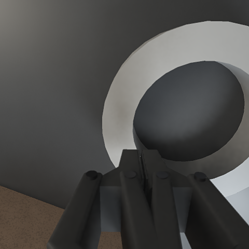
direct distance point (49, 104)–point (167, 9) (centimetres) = 9.6
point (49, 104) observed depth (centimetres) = 13.9
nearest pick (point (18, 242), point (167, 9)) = point (167, 9)
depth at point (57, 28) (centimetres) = 12.0
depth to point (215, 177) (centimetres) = 13.0
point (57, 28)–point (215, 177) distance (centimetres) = 13.6
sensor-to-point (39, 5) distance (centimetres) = 11.6
